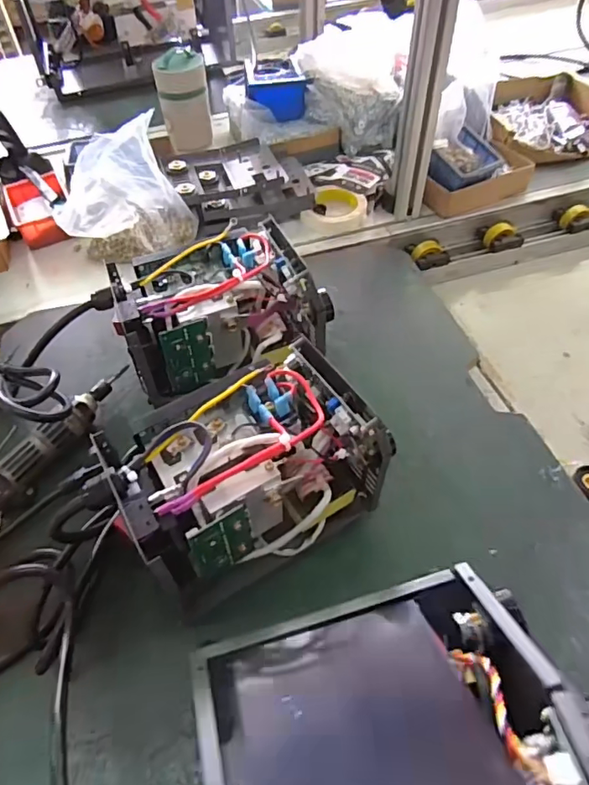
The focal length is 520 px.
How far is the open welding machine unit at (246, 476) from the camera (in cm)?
45.1
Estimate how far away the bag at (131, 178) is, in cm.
76.0
